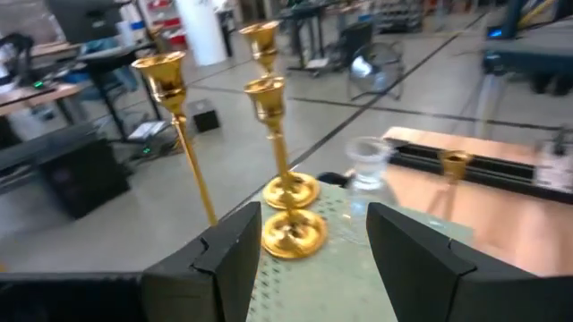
Could you tell me the side and height adjustment to line the gripper up with the slim gold stem at pixel (177,119)?
=> Left: 90 mm and up: 14 mm.
how much up/down does the arm need to go, in the gripper's frame, to face the gold holder at pixel (159,67) straight on
=> Up: 50 mm.
how far ahead of the gripper tips is the gold holder at pixel (159,67) along its axis
=> 91 mm.
